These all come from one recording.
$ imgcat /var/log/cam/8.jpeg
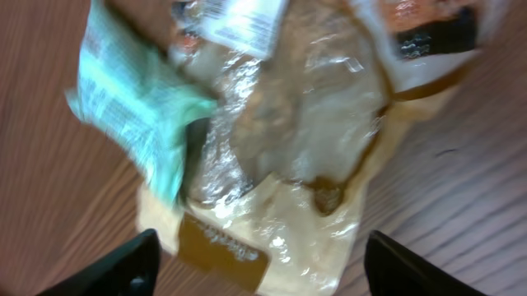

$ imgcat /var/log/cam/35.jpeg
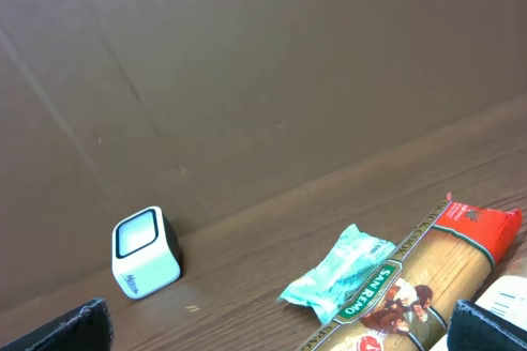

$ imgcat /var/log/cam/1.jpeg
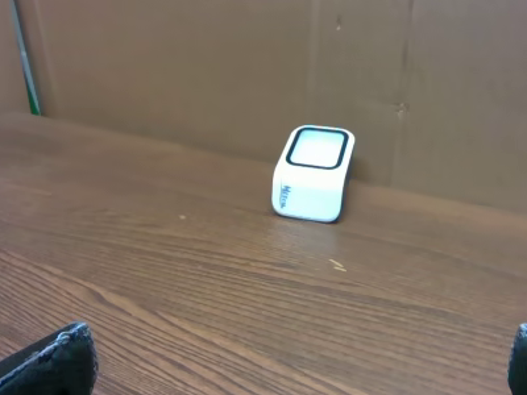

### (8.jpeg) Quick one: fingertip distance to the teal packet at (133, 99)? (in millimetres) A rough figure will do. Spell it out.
one hundred twenty-seven millimetres

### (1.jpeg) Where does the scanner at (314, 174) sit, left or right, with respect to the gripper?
right

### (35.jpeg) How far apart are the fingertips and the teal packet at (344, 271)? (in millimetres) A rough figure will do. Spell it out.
two hundred seventy-six millimetres

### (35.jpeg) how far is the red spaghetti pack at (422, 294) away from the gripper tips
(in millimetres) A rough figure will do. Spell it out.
two hundred seventeen millimetres

